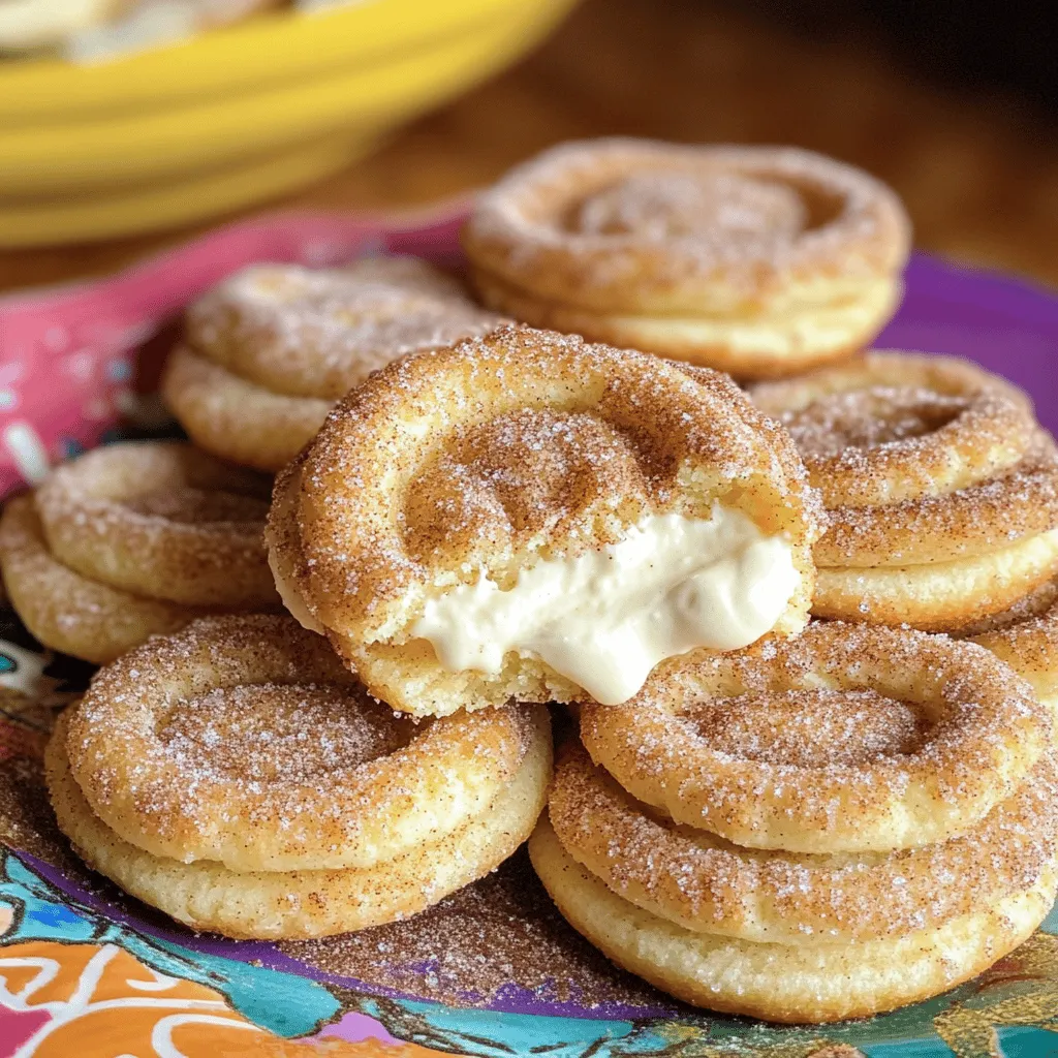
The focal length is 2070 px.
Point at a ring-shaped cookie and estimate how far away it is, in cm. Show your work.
Position in the image: (512, 496)
Edge pixels: (271, 560), (770, 425)
Apparent span = √((770 − 271)² + (560 − 425)²) = 517 px
Actual span ≈ 6.5 cm
Depth = focal length × actual span ÷ apparent span = 2070 × 6.5 ÷ 517 = 26.0 cm
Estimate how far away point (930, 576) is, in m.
0.276
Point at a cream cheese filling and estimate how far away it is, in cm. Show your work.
Position in the image: (621, 602)
Edge pixels: (414, 633), (792, 567)
Apparent span = √((792 − 414)² + (633 − 567)²) = 384 px
Actual span ≈ 4.8 cm
Depth = focal length × actual span ÷ apparent span = 2070 × 4.8 ÷ 384 = 25.9 cm
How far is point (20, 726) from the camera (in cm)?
29.6
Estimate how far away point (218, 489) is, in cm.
33.4
